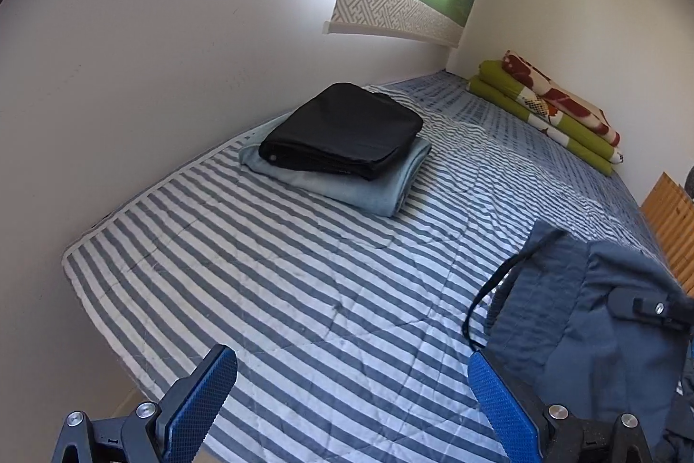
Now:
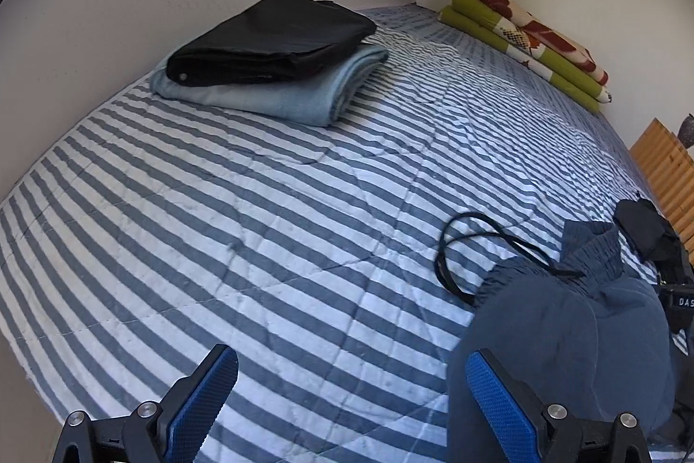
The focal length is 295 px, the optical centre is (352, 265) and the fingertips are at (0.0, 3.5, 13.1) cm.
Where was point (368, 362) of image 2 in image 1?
[425, 385]
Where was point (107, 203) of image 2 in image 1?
[222, 260]
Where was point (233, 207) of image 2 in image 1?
[331, 277]
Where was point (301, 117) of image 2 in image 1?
[373, 209]
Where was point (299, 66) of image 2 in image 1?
[375, 171]
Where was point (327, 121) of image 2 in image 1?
[391, 213]
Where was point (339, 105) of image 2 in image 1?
[401, 201]
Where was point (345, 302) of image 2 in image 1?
[410, 347]
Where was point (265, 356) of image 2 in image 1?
[361, 379]
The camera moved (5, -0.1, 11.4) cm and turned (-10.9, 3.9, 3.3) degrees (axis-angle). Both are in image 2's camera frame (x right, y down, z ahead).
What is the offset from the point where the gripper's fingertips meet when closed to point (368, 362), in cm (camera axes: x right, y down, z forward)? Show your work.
Match in image 1: (425, 385)
Lens distortion: too large to triangulate
Depth ≈ 19.0 cm
Right of the camera ≈ 1.0 cm
Down from the camera ≈ 6.5 cm
Offset = (right, down, depth) - fingertips = (1.0, 6.5, 19.0) - (0.0, 3.5, 13.1) = (1.0, 3.0, 5.9) cm
Between the fingers? no
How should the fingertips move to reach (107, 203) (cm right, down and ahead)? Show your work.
Match in image 1: (222, 260)
Lens distortion: too large to triangulate
Depth ≈ 20.0 cm
Right of the camera ≈ -23.1 cm
Down from the camera ≈ -5.8 cm
Offset = (right, down, depth) - fingertips = (-23.1, -5.8, 20.0) - (0.0, 3.5, 13.1) = (-23.1, -9.3, 6.9) cm
Between the fingers? no
